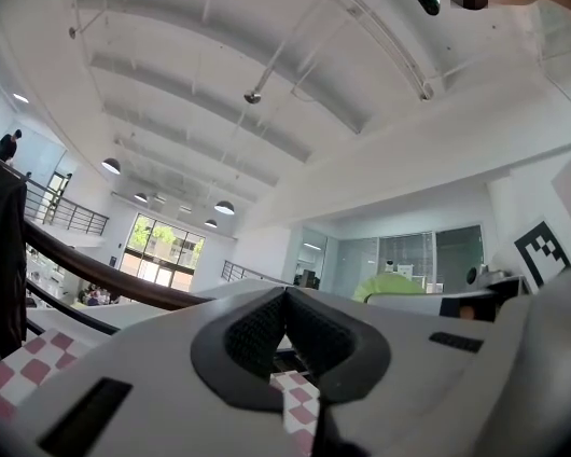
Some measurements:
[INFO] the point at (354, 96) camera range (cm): 195.5
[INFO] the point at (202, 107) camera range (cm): 260.3
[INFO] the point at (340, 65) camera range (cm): 153.1
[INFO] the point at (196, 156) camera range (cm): 439.6
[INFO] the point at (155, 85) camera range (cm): 204.5
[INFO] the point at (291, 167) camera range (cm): 435.6
